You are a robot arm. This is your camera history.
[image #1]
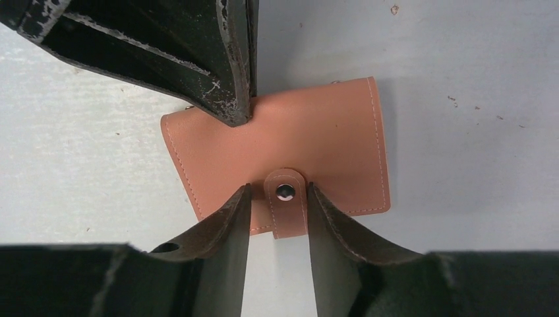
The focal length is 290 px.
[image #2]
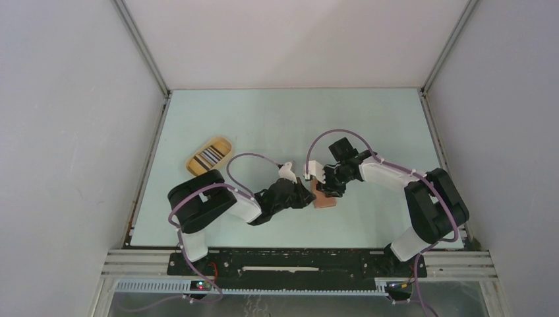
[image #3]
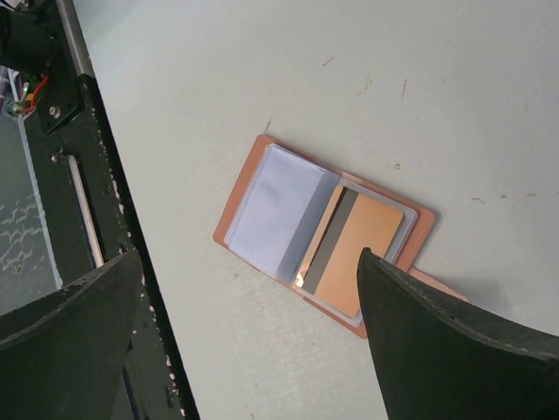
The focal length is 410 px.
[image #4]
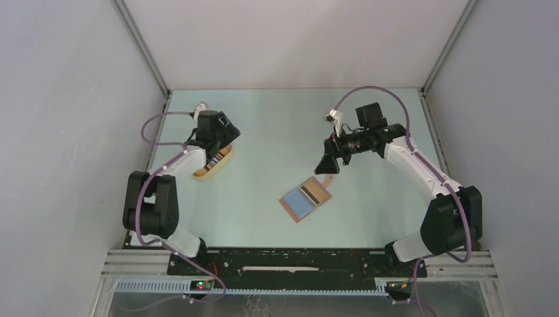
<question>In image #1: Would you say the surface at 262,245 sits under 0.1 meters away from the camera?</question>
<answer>no</answer>
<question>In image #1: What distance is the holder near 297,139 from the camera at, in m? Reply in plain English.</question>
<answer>Along the camera's viewing axis, the holder near 297,139 is 0.137 meters out.</answer>
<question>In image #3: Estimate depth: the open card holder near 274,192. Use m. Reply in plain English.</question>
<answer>From the lens, the open card holder near 274,192 is about 0.335 meters away.</answer>
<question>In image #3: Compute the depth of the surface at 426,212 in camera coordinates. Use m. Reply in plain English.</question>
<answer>The z-distance from the camera to the surface at 426,212 is 0.292 meters.</answer>
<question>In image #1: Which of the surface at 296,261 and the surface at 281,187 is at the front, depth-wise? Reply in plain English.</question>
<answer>Measured from the camera, the closer of the surface at 296,261 and the surface at 281,187 is the surface at 281,187.</answer>
